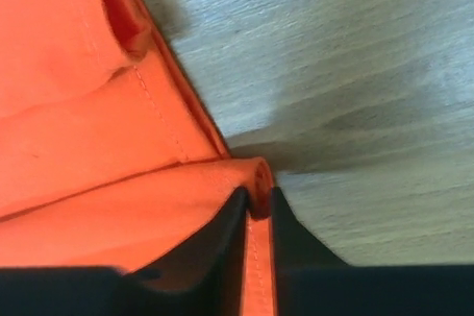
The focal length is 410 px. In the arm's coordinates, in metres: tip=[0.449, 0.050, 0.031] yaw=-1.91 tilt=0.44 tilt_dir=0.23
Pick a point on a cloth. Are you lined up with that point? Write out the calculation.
Cloth: pixel (84, 155)
Spot straight below the gripper: (260, 189)
Gap right in the picture ≈ -0.081 m
Gap up in the picture ≈ -0.001 m
Picture right, in the arm's axes = (cos(yaw), sin(yaw)) = (cos(-1.91), sin(-1.91)) = (-0.333, -0.943)
Picture up, in the arm's axes = (-sin(yaw), cos(yaw)) = (0.943, -0.333)
Move = gap right × picture right + gap up × picture up = -0.081 × (-0.333, -0.943) + (-0.001) × (0.943, -0.333) = (0.026, 0.077) m
New position = tip + move = (0.449, 0.050) + (0.026, 0.077) = (0.475, 0.127) m
Distance to move = √(0.026² + 0.077²) = 0.081 m
Lined up (within 0.02 m)? 0.081 ≥ 0.02, so no
